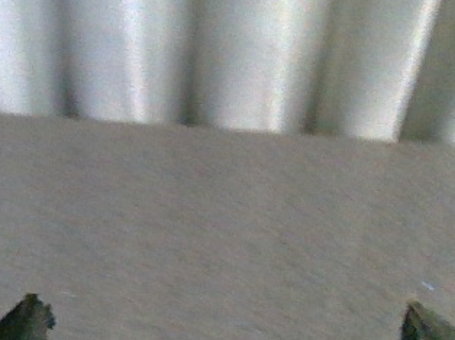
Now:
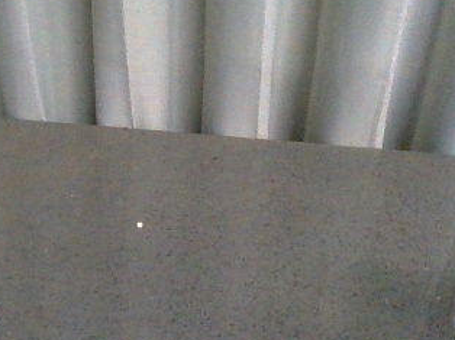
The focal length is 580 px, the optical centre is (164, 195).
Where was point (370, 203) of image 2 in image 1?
[253, 207]
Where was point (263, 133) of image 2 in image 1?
[140, 116]
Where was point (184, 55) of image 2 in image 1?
[43, 25]
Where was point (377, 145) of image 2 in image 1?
[274, 129]
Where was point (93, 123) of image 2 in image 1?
out of view
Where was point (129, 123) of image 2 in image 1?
out of view
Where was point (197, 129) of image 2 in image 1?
[69, 111]
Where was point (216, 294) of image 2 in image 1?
out of view
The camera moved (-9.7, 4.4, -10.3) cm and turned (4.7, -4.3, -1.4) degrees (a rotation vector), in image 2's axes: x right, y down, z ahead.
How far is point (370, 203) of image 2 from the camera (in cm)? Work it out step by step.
In image 1: (253, 207)
Lens distortion: small
Corrected for the turn = (253, 207) rotated by (-4.7, 4.3, 1.4) degrees = (298, 258)
Parallax in x = 298 − 370 = -72 px
Pixels from centre = 298 − 164 = 134 px
Depth = (focal length × move right − pixels from centre × move ahead) ÷ parallax = (580 × (-9.7) − 134 × (-10.3)) ÷ (-72) = (-5626 − (-1380.2)) ÷ (-72) = -4245.8 ÷ (-72) = 59.0 cm
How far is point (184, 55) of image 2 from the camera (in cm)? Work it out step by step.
In image 1: (43, 25)
Lens distortion: small
Corrected for the turn = (43, 25) rotated by (-4.7, 4.3, 1.4) degrees = (93, 75)
Parallax in x = 93 − 184 = -91 px
Pixels from centre = 93 − 164 = -71 px
Depth = (focal length × move right − pixels from centre × move ahead) ÷ parallax = (580 × (-9.7) − (-71) × (-10.3)) ÷ (-91) = (-5626 − 731.3) ÷ (-91) = -6357.3 ÷ (-91) = 69.9 cm
